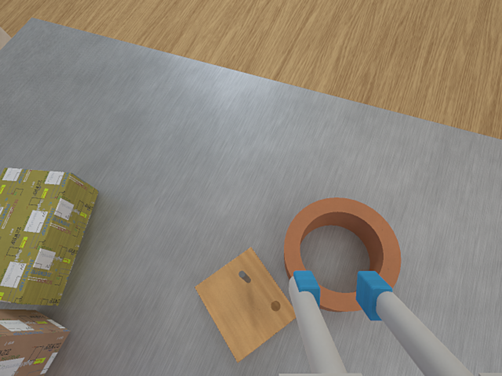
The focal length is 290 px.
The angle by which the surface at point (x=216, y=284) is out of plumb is 90°.
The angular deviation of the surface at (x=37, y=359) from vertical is 0°.
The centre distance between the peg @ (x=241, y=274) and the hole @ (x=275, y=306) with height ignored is 4 cm.
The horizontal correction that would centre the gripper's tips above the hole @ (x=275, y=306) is 3 cm.
